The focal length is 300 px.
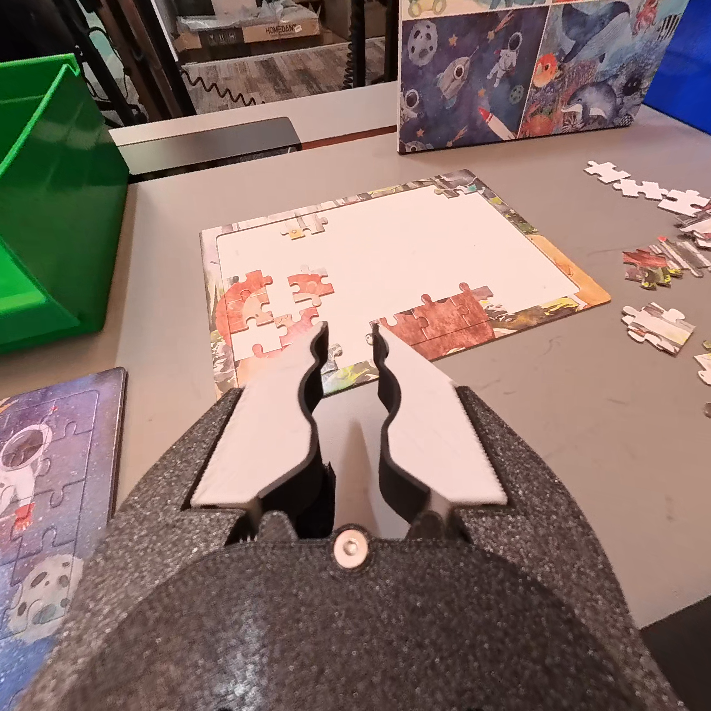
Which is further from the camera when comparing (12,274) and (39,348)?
(12,274)

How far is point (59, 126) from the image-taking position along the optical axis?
239 mm

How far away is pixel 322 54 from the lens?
8.965 ft

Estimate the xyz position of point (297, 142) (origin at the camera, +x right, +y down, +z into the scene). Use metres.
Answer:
(-0.077, -0.283, 0.396)

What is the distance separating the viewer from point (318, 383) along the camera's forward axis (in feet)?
0.349

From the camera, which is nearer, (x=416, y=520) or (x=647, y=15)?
(x=416, y=520)

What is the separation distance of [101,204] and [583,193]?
473 mm

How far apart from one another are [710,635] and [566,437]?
0.288 feet

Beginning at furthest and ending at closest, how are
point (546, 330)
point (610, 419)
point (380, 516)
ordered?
point (546, 330) > point (610, 419) > point (380, 516)

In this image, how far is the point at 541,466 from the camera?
0.070 meters

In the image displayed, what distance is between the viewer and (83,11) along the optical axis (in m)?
1.315

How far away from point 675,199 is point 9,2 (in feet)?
7.164

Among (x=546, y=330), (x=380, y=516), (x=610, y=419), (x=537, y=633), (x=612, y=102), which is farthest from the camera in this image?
(x=612, y=102)

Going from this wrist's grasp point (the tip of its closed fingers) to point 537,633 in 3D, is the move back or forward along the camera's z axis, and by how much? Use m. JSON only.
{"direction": "back", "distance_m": 0.110}

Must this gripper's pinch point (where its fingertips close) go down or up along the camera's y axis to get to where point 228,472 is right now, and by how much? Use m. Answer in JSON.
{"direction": "down", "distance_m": 0.041}

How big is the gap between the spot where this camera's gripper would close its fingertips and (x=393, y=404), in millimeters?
62

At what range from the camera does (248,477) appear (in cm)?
6.7

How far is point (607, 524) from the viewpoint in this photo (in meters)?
0.153

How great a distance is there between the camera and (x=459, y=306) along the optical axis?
0.766ft

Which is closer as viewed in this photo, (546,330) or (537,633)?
(537,633)

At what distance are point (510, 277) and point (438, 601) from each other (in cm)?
25.5

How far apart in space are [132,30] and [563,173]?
186.6 cm

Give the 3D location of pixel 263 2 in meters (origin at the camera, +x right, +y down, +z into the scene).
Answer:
(-0.844, -3.236, 2.736)

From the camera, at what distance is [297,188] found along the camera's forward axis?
13.22 inches

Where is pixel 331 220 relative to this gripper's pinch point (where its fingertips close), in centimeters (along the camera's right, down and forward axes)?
(-2.4, -12.2, 14.9)

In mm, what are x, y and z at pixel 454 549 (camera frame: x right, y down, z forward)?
(17, 34, 52)

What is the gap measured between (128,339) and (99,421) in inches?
2.70
